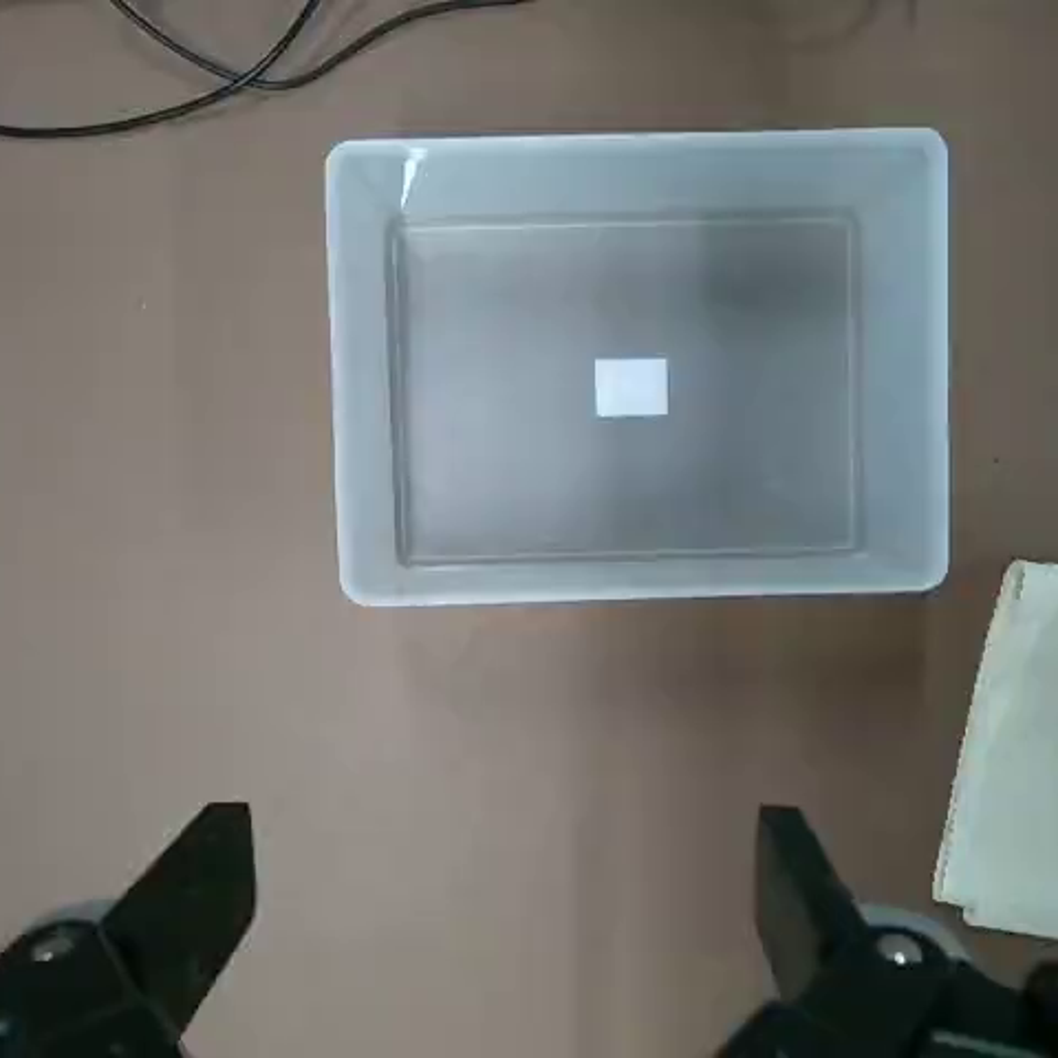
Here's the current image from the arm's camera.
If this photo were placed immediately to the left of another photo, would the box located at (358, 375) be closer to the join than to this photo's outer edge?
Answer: no
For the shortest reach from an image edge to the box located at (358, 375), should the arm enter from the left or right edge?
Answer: left
